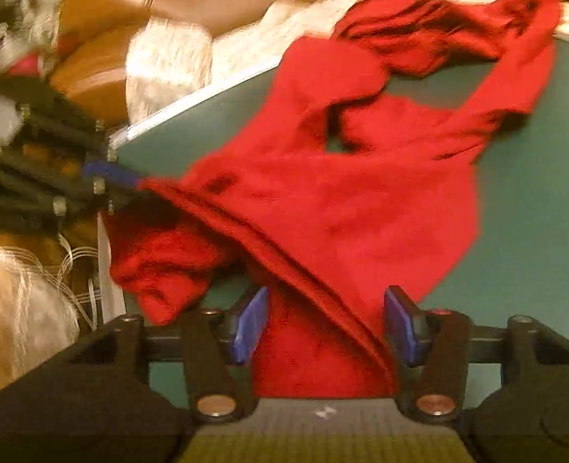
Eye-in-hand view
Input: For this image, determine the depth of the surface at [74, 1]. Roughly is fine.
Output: Maybe 114 centimetres.
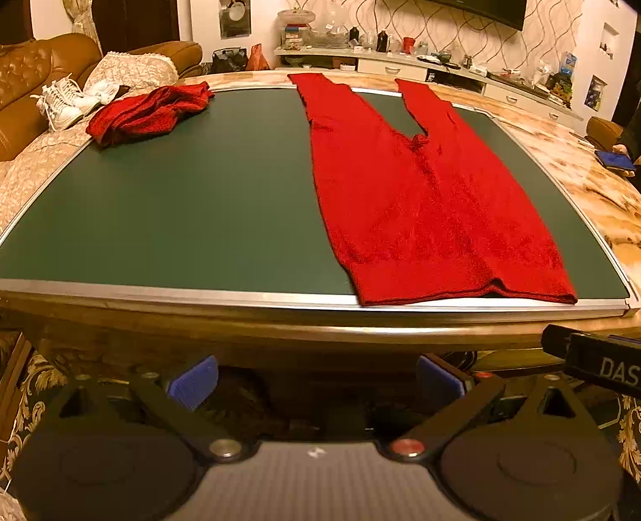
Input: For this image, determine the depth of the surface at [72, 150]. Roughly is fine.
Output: Maybe 71 centimetres.
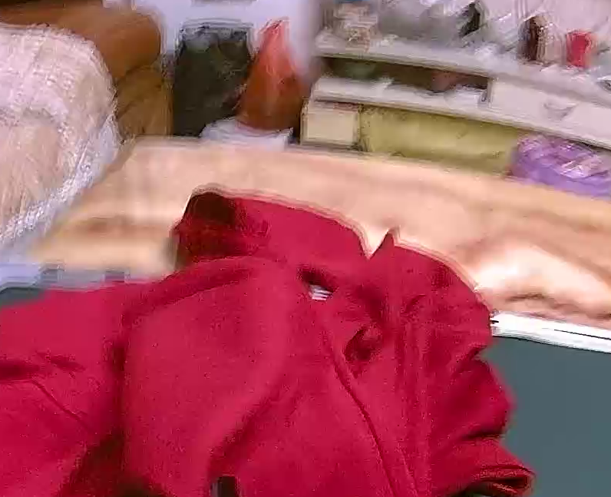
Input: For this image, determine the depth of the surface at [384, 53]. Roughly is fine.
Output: Maybe 176 centimetres.
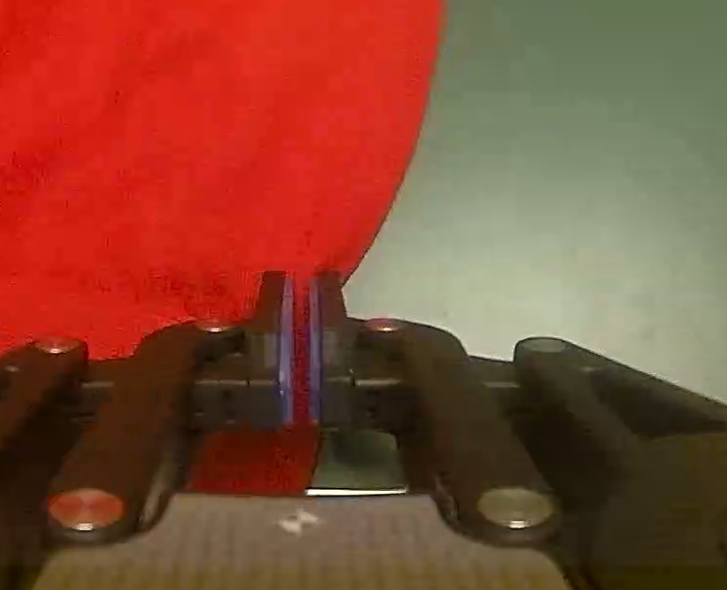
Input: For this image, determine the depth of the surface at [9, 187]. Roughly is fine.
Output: Maybe 19 centimetres.
